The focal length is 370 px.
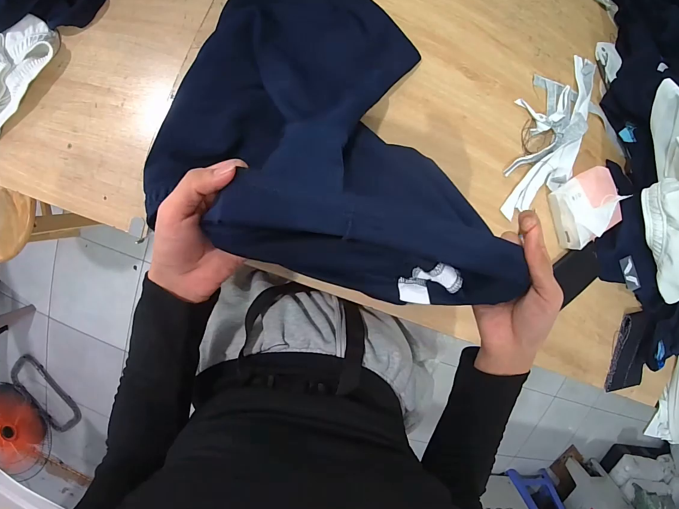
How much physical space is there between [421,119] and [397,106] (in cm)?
3.6

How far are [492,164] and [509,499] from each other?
1.779 meters

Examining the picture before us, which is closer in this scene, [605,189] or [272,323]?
[272,323]

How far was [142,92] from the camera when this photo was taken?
1.306ft

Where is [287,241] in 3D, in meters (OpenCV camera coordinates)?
(-0.042, -0.011, 0.303)

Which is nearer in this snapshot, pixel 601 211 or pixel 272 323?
pixel 272 323

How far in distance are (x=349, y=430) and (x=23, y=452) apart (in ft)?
6.546

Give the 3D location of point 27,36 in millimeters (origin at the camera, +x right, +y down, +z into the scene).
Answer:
(-426, -334, 311)

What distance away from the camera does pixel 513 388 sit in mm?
366

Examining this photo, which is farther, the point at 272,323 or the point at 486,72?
the point at 486,72

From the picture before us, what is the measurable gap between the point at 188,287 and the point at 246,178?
112mm

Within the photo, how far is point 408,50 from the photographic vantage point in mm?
426

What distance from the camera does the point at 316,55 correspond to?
388 mm

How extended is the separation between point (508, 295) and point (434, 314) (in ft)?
0.637

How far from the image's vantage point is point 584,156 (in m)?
0.497

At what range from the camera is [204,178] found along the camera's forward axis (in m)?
0.255

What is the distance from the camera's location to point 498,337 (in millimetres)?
338

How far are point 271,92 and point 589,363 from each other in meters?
0.708

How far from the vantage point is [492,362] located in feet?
1.130

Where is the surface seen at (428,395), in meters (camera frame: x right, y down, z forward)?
(0.135, 0.202, 0.499)

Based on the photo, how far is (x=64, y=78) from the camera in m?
0.371
